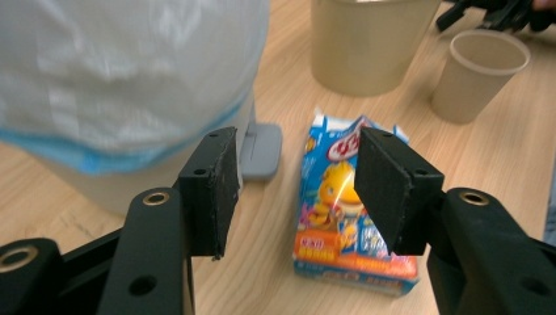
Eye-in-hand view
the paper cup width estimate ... 6.9 cm
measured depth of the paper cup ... 27.5 cm
